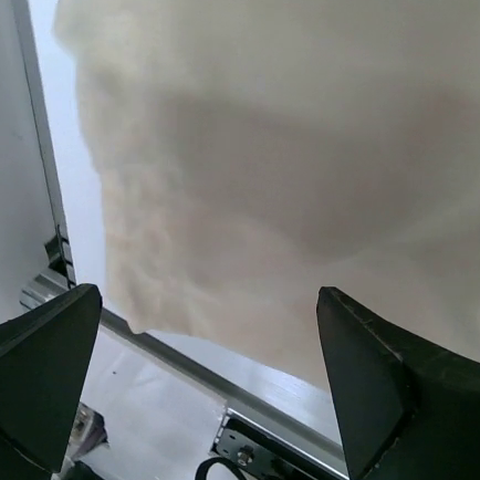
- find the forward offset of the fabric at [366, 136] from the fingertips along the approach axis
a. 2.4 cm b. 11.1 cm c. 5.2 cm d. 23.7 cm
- c. 5.2 cm
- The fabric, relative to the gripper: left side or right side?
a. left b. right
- b. right
